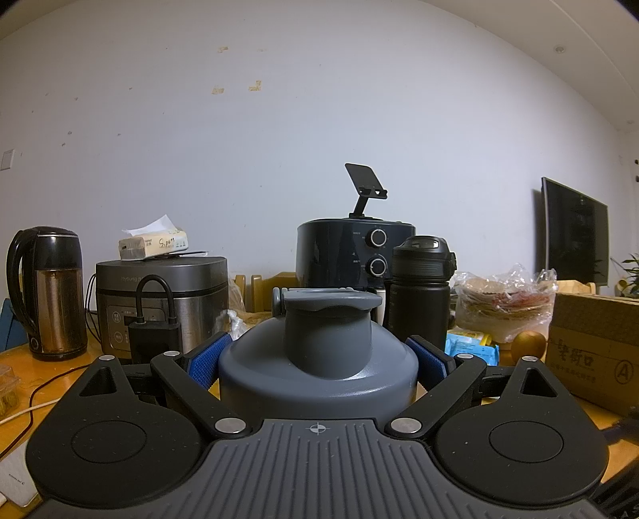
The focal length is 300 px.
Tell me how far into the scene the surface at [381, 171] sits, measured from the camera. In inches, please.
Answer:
40.2 in
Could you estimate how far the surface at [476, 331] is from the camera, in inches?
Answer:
24.0 in
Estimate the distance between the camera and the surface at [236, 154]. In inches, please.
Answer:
36.1 in
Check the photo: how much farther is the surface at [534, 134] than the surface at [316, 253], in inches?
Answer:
23.7 in
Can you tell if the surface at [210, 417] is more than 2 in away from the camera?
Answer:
Yes
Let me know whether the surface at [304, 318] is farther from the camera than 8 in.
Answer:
No
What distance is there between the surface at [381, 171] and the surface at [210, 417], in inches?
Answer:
41.9 in
